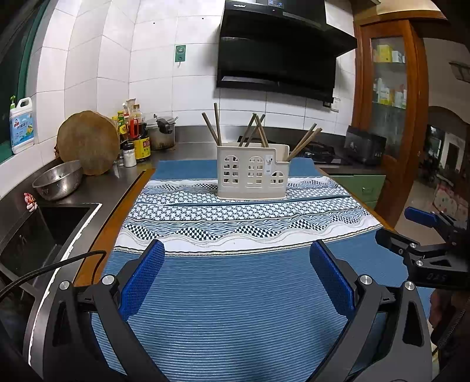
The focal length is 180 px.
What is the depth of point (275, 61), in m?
0.98
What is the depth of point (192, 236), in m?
0.36
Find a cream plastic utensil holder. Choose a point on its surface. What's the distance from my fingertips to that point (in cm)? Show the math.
Where the fingertips would meet: at (236, 237), depth ≈ 13.1 cm
Cream plastic utensil holder: at (255, 173), depth ≈ 46.1 cm
Forward = object depth − fingertip depth = 46.1 − 13.1 = 33.0 cm
Right of the fingertips ≈ 4.7 cm
Down from the fingertips ≈ -7.8 cm
Straight-line distance = √(forward² + right² + down²) = √(33.0² + 4.7² + (-7.8)²) = 34.2 cm
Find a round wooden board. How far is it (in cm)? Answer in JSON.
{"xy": [88, 137], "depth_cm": 57.0}
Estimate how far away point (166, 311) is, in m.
0.21
